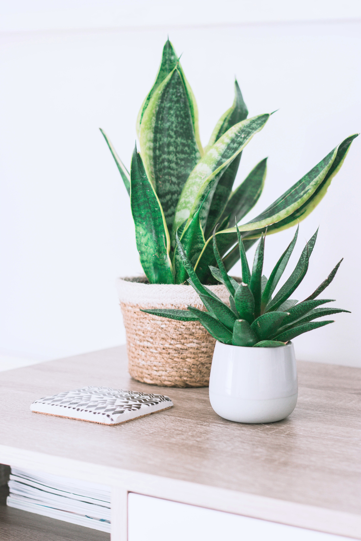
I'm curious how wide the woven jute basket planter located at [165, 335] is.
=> I'd put it at 0.130 m.
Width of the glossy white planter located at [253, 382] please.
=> Around 0.080 m, I'd say.
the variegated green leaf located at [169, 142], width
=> It measures about 0.060 m.
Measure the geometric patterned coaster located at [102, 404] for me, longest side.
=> Probably 0.134 m.
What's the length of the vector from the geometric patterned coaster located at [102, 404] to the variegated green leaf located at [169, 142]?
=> roughly 0.295 m
